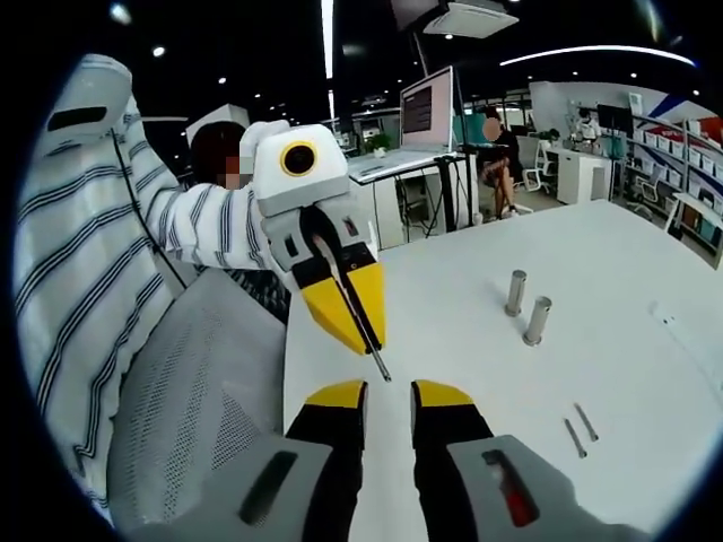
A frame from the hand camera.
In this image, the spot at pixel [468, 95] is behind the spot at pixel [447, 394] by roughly 127.7 centimetres.
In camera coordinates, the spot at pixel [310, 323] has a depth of 37.5 centimetres.
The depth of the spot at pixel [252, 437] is 20.7 centimetres.
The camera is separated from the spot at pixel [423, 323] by 32.9 centimetres.
